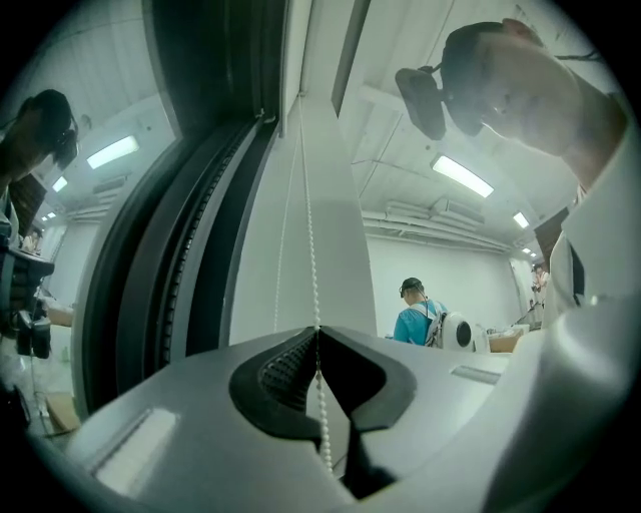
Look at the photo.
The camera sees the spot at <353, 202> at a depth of 0.324 metres.
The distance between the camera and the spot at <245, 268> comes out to 0.231 metres.
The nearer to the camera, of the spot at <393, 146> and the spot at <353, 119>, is the spot at <353, 119>.
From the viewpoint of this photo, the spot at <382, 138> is 1.256 metres away.
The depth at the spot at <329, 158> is 0.385 metres.
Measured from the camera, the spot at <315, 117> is 0.517 metres away.
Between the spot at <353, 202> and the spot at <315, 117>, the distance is 0.517 metres.
